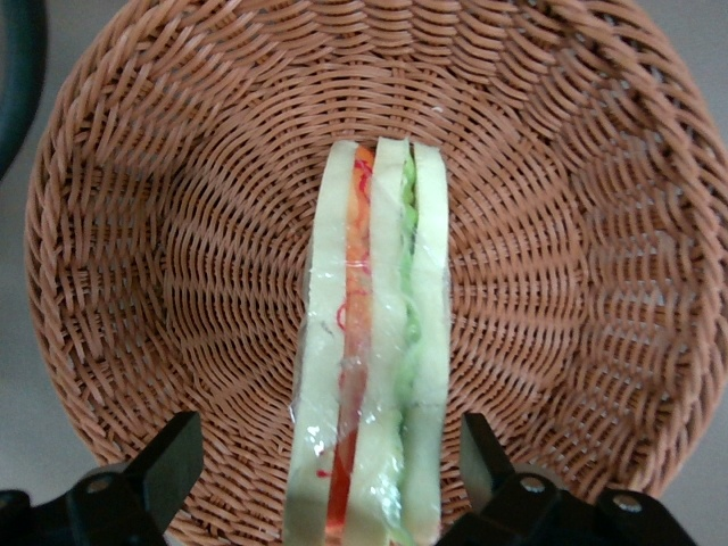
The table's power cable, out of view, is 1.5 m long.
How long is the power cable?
1.5 m
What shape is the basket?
The basket is round.
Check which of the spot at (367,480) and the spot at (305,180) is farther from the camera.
The spot at (305,180)
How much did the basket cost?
Can't tell from the photo.
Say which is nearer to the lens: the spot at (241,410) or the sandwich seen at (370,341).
The sandwich seen at (370,341)
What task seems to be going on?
Picking or placing a wrapped sandwich.
